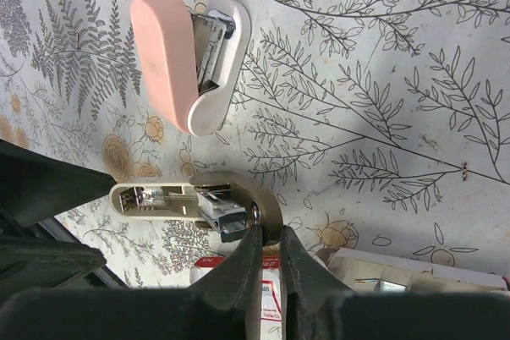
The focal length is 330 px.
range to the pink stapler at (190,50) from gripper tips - 3 inches.
